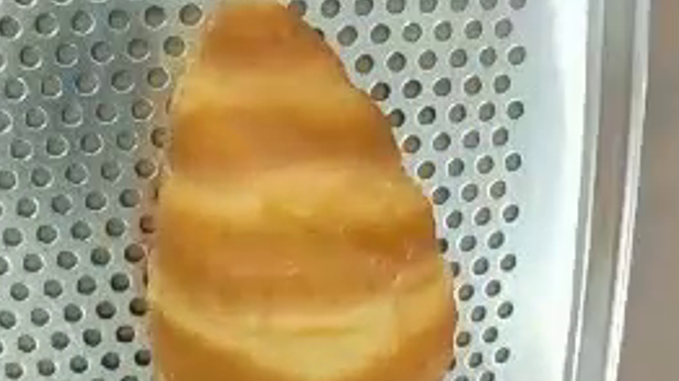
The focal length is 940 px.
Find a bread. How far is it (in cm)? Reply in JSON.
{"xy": [299, 288], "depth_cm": 18.0}
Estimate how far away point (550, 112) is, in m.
0.233
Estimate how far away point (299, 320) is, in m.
0.180
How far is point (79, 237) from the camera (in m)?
0.218
